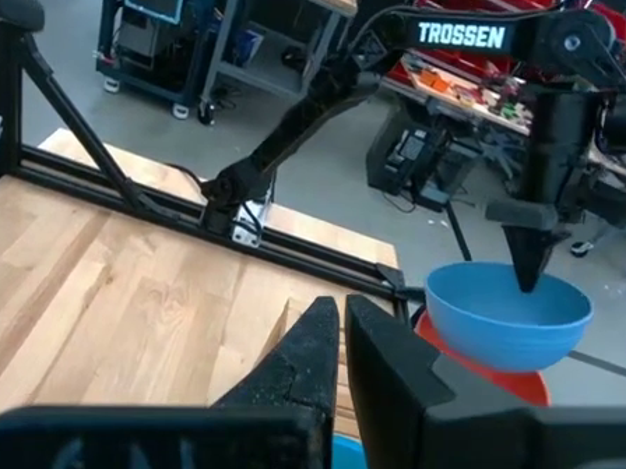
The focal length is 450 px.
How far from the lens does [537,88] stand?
461mm

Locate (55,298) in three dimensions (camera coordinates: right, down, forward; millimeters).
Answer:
(-347, 86, 595)

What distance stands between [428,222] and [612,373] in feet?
4.14

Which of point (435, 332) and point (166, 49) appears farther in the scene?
point (166, 49)

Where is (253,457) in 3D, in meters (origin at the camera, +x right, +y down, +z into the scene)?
(-0.005, 0.018, 0.036)

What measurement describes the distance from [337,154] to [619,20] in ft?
7.08

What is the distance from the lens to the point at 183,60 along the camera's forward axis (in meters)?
2.70

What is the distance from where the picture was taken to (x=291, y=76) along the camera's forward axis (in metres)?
3.10

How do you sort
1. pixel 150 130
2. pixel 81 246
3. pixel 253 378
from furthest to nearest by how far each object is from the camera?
1. pixel 150 130
2. pixel 81 246
3. pixel 253 378

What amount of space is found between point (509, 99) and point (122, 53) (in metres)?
2.28

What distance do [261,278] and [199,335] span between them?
0.17 m

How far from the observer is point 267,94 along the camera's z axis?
3.48 metres

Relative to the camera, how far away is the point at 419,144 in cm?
290.6

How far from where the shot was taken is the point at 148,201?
759 millimetres

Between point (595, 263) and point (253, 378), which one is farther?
point (595, 263)

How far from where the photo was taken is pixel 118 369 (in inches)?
21.91

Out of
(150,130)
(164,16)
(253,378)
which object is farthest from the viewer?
(150,130)

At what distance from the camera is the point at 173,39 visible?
8.229 feet

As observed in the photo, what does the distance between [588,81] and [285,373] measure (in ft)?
1.52

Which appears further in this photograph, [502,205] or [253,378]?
[502,205]

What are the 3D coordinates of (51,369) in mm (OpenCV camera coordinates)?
(-312, 160, 524)

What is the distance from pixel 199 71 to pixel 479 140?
70.88 inches

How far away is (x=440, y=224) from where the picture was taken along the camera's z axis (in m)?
2.94
